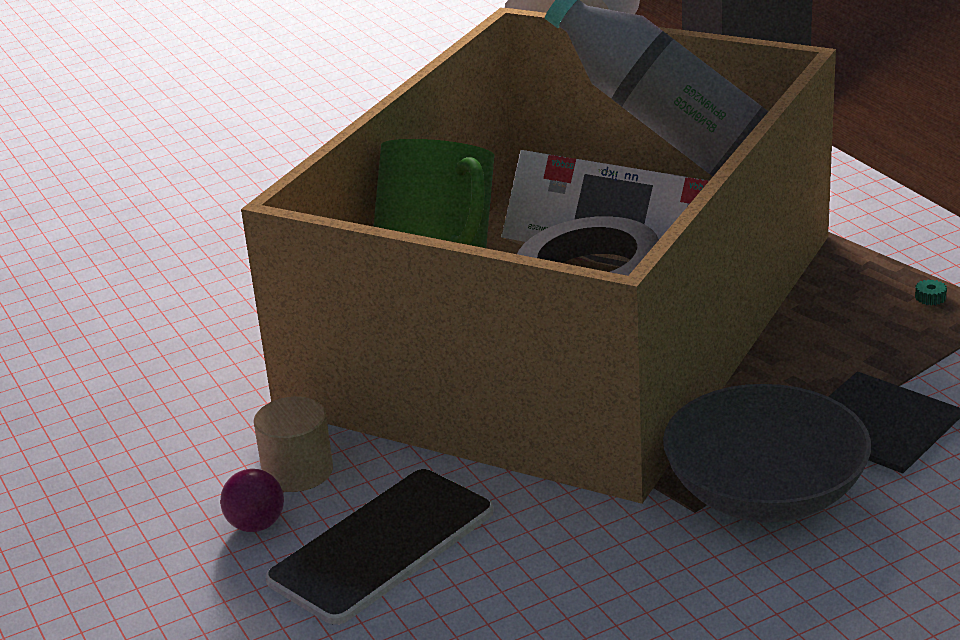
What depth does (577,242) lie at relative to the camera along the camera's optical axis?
1.341 meters

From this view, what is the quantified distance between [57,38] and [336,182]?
32.24 inches

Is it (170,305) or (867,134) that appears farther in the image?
(867,134)

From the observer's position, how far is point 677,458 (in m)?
1.170

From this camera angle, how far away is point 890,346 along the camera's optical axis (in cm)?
131.7

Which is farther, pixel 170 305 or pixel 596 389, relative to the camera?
pixel 170 305

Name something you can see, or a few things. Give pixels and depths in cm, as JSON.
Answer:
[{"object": "phone", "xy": [378, 546], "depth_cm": 114.2}, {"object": "bowl", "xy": [767, 451], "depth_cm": 120.4}]

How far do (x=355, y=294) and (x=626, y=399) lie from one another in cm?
20.6

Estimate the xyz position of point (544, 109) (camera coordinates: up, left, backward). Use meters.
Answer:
(0.185, -0.057, -1.528)

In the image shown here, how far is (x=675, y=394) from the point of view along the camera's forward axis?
3.905 ft

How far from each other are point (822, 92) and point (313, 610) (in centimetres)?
59.0

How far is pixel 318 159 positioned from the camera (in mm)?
1272

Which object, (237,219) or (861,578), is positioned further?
(237,219)

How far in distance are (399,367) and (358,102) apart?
2.043 feet

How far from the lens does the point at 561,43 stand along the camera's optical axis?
4.875 ft

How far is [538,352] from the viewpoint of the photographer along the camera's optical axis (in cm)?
114.9

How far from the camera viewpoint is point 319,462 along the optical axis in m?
1.210

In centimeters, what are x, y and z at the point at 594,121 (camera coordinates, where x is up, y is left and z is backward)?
(17.3, -10.0, -150.9)
